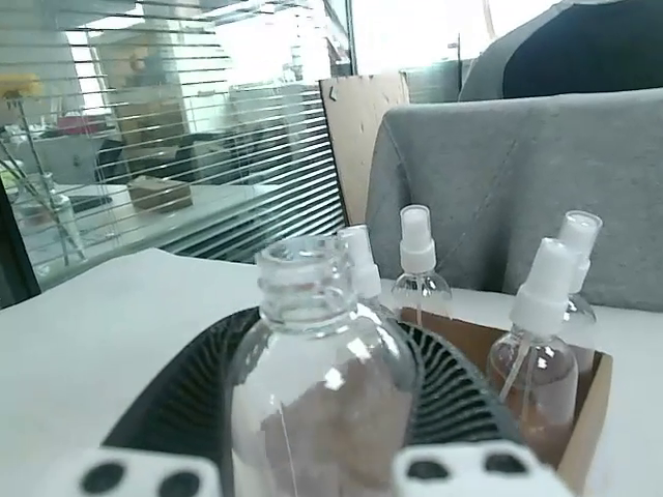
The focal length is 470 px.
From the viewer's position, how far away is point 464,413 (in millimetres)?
85

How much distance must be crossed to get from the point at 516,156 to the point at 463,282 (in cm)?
15.0

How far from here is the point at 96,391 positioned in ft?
1.331

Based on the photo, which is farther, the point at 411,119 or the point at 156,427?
the point at 411,119

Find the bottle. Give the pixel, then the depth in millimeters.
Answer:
(321, 393), 93 millimeters

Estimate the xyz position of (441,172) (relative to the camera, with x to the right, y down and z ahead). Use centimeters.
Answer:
(10.5, -8.0, 48.9)

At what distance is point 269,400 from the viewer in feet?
0.308

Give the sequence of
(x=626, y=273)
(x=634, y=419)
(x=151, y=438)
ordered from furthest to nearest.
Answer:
(x=626, y=273)
(x=634, y=419)
(x=151, y=438)

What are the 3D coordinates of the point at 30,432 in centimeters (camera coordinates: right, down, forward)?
(-24.2, 14.3, 36.2)

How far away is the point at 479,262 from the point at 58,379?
431mm

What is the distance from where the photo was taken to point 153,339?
488mm

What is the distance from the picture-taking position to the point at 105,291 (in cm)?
63.4

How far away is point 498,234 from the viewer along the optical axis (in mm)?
485

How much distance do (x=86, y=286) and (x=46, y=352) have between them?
0.621ft

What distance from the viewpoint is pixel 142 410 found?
0.276 feet

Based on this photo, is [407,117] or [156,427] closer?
[156,427]

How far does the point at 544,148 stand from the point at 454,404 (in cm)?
39.7

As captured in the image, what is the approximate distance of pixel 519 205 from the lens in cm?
45.9
